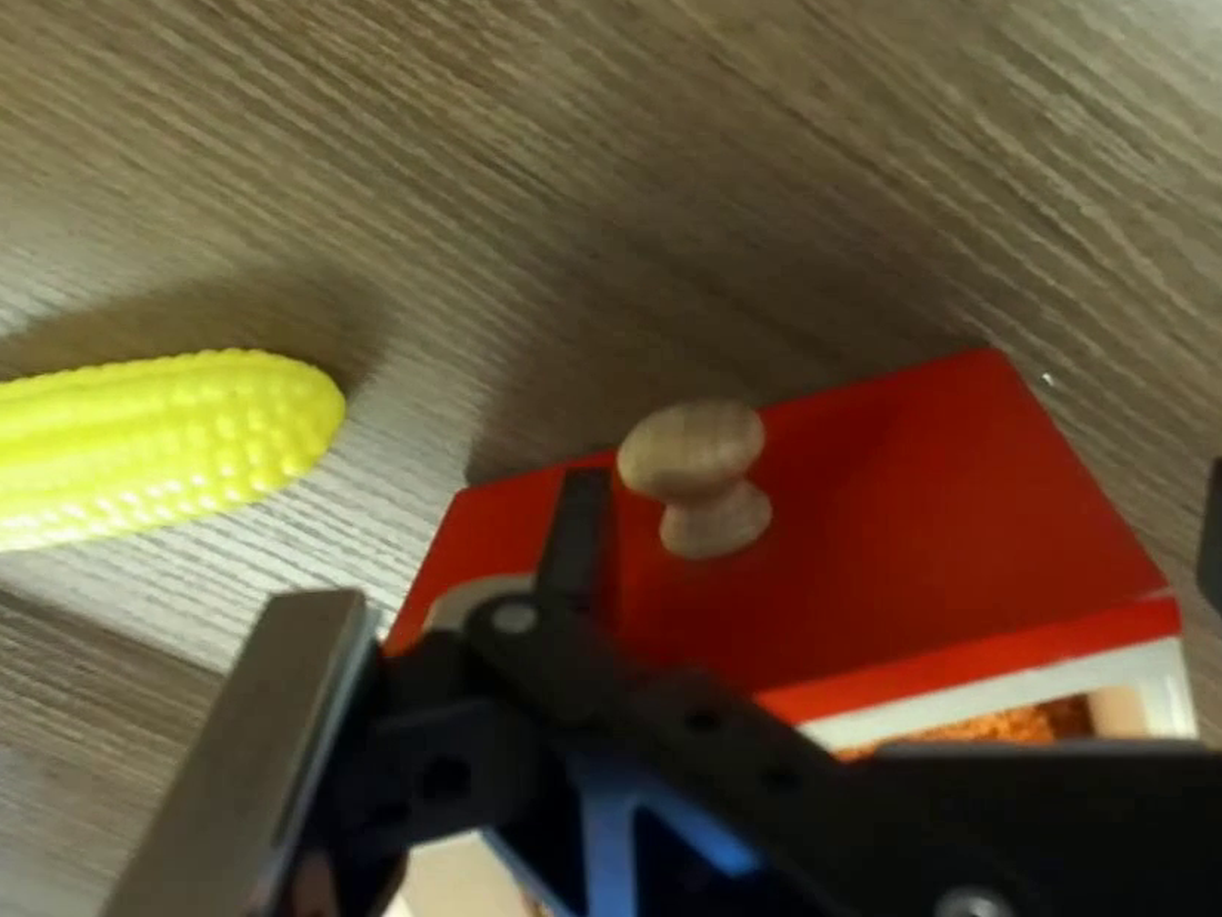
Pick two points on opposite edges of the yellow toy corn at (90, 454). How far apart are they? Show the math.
Physical size ≈ 3.2 cm
Endpoints: (76, 369), (104, 537)
Size in pixels = √((104 - 76)² + (537 - 369)²) = 170 px
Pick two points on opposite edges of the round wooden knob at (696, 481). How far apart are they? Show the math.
Physical size ≈ 2.5 cm
Endpoints: (685, 404), (707, 558)
Size in pixels = √((707 - 685)² + (558 - 404)²) = 156 px
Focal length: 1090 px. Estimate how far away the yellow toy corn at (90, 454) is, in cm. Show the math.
Distance = focal length × physical size / size in pixels = 1090 × 3.2 / 170 = 20.5 cm
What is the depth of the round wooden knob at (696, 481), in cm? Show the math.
Distance = focal length × physical size / size in pixels = 1090 × 2.5 / 156 = 17.5 cm
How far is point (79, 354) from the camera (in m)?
0.22
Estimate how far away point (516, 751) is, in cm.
11.3
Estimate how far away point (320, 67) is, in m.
0.20
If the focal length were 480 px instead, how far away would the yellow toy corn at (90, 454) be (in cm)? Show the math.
Distance = focal length × physical size / size in pixels = 480 × 3.2 / 170 = 9.0 cm
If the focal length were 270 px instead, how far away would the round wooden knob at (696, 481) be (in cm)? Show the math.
Distance = focal length × physical size / size in pixels = 270 × 2.5 / 156 = 4.3 cm
